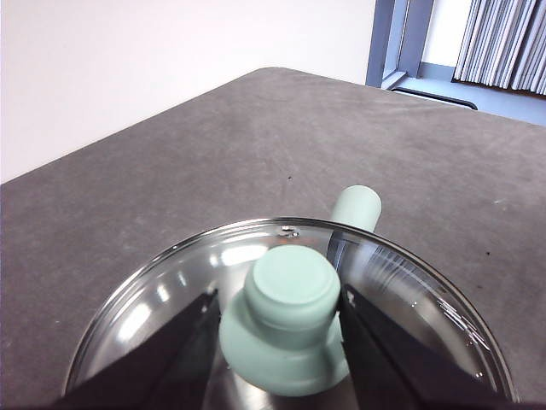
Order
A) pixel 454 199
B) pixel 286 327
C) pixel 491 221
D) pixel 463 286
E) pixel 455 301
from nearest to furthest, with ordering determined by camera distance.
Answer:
1. pixel 286 327
2. pixel 455 301
3. pixel 463 286
4. pixel 491 221
5. pixel 454 199

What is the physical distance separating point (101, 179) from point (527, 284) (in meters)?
0.49

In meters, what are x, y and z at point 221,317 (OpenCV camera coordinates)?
(-0.020, 0.038, 0.130)

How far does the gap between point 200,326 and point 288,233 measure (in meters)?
0.10

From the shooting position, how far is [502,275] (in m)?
0.38

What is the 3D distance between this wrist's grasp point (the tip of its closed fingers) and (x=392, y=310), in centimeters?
7.0

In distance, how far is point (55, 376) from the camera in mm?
288

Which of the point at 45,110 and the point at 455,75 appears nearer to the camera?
the point at 45,110

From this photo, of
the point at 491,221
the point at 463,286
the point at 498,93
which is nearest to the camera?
the point at 463,286

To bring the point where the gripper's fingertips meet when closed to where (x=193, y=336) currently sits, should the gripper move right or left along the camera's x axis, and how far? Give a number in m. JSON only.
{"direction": "left", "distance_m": 0.022}

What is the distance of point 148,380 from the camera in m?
0.07

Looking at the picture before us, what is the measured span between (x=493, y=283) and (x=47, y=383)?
1.264ft

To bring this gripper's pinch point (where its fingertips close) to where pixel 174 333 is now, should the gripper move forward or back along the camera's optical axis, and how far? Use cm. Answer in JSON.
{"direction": "back", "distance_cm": 3.2}

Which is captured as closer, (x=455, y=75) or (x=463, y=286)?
(x=463, y=286)

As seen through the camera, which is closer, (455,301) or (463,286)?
(455,301)

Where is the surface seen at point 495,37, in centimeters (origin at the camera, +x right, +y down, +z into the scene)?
(156.8, -122.3, 282.6)

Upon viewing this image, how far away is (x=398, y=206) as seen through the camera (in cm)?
46.3

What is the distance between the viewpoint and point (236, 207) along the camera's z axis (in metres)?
0.46

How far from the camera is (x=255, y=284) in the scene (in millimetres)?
115

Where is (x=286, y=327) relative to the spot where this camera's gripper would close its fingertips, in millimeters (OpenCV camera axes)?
(1, 5, -12)

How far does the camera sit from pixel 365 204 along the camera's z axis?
0.843 ft

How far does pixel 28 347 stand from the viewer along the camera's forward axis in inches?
12.05

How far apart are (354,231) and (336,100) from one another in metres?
0.57

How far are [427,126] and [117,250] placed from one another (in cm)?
50.3

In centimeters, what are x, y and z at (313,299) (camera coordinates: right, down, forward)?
(1.0, 2.7, 11.1)

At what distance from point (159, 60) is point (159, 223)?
0.33 meters

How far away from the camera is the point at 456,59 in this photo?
306.2 centimetres
